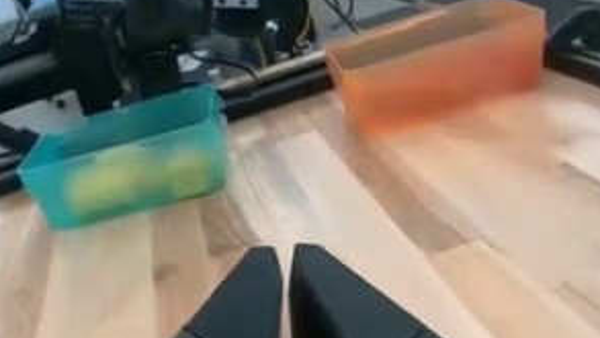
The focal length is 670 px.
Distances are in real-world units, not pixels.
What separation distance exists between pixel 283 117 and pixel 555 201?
0.342 meters

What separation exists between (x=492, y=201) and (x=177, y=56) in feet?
1.306

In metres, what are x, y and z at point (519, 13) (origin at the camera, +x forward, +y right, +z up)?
(0.662, 0.205, 0.148)

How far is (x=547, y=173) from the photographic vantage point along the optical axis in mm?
491

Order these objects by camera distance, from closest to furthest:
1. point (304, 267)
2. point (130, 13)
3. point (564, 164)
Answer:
point (304, 267), point (564, 164), point (130, 13)

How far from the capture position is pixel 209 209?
564 mm

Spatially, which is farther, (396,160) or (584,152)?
(396,160)

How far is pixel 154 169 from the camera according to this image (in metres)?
0.588

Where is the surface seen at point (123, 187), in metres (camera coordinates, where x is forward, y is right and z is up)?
(0.591, -0.160, -0.017)

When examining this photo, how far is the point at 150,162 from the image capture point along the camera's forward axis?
1.922 ft

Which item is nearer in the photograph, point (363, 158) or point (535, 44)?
point (363, 158)

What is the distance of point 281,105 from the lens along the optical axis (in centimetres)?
77.2

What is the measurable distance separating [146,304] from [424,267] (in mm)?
187

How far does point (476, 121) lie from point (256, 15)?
0.213 meters

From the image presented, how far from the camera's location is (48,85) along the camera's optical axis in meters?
1.113

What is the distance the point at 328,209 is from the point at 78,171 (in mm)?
230

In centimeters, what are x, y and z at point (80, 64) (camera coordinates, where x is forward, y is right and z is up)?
(111.2, -37.9, 18.0)

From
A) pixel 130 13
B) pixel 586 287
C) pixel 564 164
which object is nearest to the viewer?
pixel 586 287

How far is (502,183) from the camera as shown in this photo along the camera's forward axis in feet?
1.609

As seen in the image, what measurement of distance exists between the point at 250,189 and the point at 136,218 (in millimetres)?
107

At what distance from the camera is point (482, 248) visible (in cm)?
42.5

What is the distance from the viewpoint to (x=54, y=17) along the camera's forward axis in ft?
3.595
